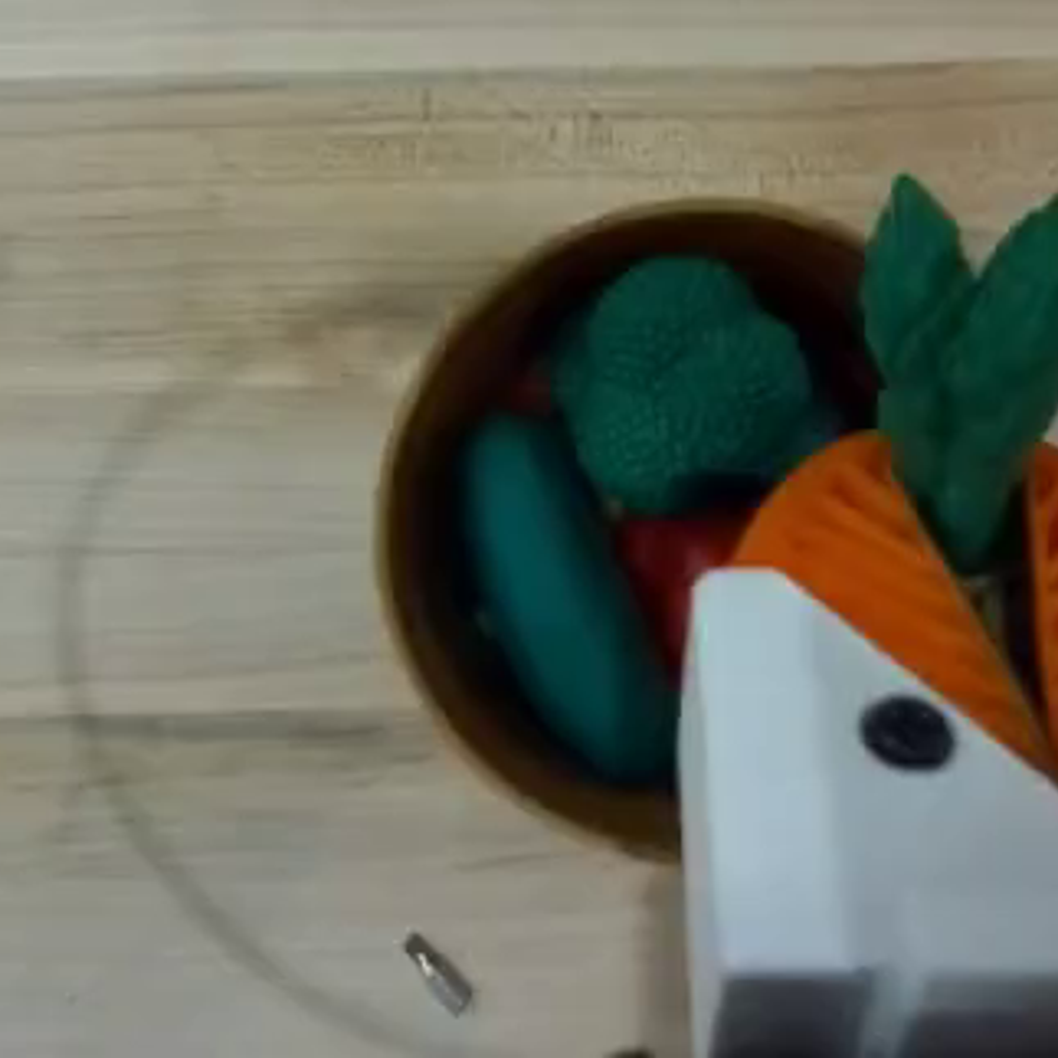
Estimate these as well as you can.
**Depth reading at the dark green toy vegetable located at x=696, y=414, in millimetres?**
~278mm.

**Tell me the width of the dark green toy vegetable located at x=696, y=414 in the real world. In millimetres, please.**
~58mm.

